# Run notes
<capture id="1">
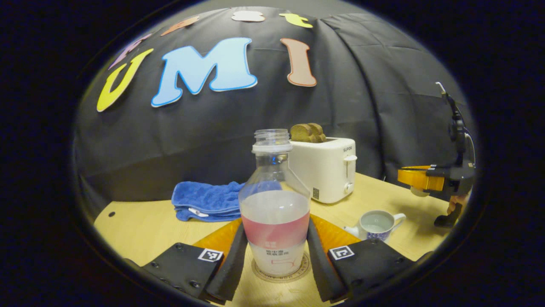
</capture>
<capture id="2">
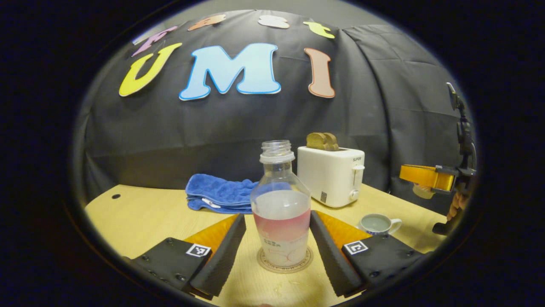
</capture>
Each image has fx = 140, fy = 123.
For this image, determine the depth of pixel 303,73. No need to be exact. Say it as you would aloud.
forty-four centimetres
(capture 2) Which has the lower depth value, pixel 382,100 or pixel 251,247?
pixel 251,247
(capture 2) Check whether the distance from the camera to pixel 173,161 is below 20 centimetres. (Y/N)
N
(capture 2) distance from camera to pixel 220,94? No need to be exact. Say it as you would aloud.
thirty-nine centimetres
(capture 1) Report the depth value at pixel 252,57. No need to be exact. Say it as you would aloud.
thirty-six centimetres
